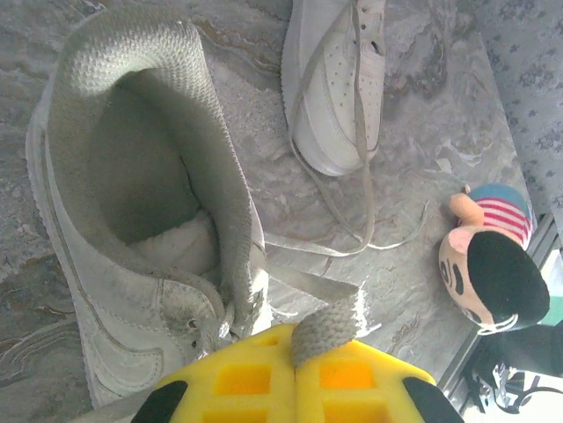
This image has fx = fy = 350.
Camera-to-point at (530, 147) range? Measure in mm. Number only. 624
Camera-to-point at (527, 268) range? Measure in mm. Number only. 342
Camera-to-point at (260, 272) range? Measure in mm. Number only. 136
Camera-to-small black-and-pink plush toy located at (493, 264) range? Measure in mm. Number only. 338
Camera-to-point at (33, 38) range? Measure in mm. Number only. 190
